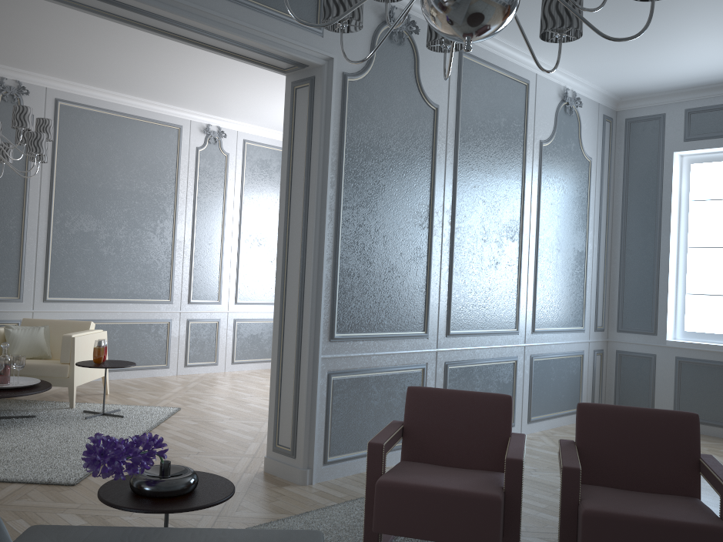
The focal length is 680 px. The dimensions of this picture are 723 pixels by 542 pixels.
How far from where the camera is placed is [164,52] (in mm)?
5208

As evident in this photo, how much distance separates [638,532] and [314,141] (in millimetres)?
2351

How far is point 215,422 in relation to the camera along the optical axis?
4.93 metres

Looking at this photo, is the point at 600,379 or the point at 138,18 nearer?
the point at 138,18

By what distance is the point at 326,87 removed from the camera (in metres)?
3.59

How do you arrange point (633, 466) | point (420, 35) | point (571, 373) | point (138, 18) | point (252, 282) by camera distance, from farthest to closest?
point (252, 282) > point (571, 373) > point (420, 35) > point (138, 18) > point (633, 466)

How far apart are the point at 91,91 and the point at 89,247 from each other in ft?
4.78

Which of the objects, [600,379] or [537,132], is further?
[600,379]

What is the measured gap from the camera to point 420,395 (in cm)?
292

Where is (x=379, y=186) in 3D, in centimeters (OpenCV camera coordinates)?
(10, -48, 387)

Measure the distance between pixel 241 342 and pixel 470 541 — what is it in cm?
556

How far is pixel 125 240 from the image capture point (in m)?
6.63

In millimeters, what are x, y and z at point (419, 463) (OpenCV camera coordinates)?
(237, 789, 2814)

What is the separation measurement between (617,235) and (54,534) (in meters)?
5.23

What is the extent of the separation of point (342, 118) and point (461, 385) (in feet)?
6.29

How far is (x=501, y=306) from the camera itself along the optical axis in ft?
15.7

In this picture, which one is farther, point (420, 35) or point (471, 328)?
point (471, 328)

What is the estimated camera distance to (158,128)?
6842mm

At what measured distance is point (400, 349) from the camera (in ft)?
13.2

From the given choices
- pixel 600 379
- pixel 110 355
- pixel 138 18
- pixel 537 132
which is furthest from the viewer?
pixel 110 355

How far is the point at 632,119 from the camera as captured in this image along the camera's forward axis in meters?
5.87

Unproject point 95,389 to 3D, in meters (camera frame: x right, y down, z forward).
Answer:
(-2.34, 1.04, 5.99)

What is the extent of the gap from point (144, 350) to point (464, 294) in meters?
3.73
